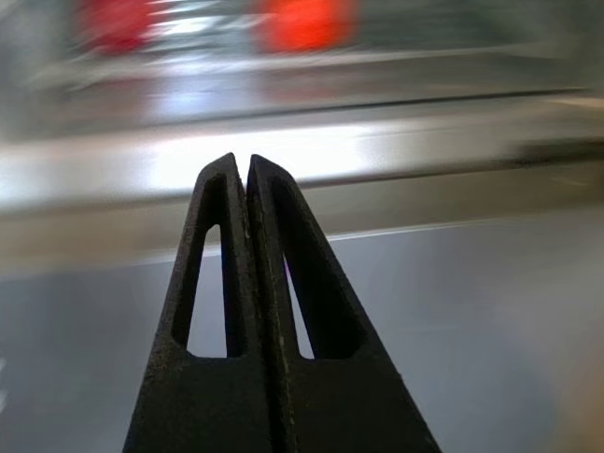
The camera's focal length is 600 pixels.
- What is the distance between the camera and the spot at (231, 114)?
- 44.2 centimeters
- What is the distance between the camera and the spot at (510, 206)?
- 49.0 centimeters
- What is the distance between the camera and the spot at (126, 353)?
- 48.1 centimeters
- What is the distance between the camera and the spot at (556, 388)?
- 71.1 centimeters
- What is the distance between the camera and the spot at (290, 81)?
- 45.2 centimeters
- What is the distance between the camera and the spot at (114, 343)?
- 46.8 centimeters
